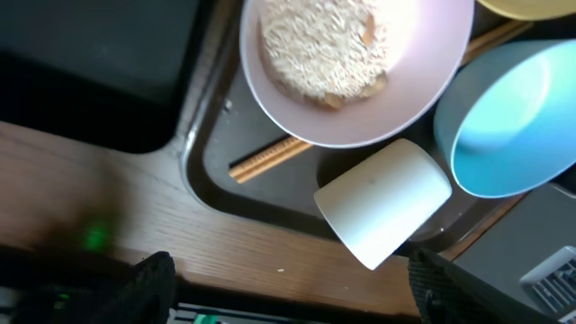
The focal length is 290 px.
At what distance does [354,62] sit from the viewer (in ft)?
0.615

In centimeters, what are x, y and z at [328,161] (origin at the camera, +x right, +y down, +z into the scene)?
(3.2, -0.1, 24.7)

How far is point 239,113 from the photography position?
211 millimetres

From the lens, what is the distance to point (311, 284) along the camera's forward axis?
35.0cm

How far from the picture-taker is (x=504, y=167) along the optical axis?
0.245 meters

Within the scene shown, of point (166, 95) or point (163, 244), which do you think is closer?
point (166, 95)

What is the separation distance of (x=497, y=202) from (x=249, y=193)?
0.250m

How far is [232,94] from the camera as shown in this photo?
202 mm

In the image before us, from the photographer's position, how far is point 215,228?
0.275 m

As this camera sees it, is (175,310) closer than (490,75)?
No

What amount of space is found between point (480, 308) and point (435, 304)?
0.069 ft

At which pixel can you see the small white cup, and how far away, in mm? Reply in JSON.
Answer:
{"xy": [382, 202], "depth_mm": 205}

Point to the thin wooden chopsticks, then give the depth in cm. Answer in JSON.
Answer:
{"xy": [271, 157], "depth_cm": 23.3}

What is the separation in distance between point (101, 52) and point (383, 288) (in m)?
0.387

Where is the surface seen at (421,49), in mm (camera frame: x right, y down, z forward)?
(79, -68, 175)

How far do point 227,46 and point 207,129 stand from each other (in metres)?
0.060

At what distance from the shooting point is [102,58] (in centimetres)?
17.7

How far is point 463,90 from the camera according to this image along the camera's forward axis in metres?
0.199

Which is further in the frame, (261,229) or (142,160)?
(261,229)
